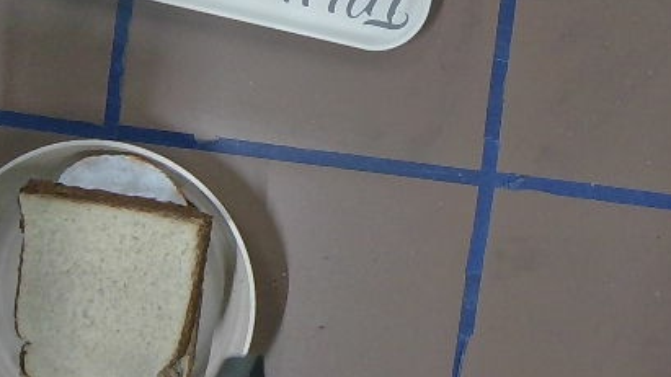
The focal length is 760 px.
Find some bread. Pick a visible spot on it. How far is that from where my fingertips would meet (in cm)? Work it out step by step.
Where the fingertips would meet: pixel (491, 368), depth ≈ 16.0 cm
Bread: pixel (111, 261), depth ≈ 44.7 cm
Forward = object depth − fingertip depth = 44.7 − 16.0 = 28.7 cm
Right of the fingertips ≈ -20.3 cm
Down from the fingertips ≈ 4.1 cm
Total distance = √(forward² + right² + down²) = √(28.7² + (-20.3)² + 4.1²) = 35.4 cm
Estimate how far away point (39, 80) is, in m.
0.491
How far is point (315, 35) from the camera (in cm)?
48.0
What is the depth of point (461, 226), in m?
0.487
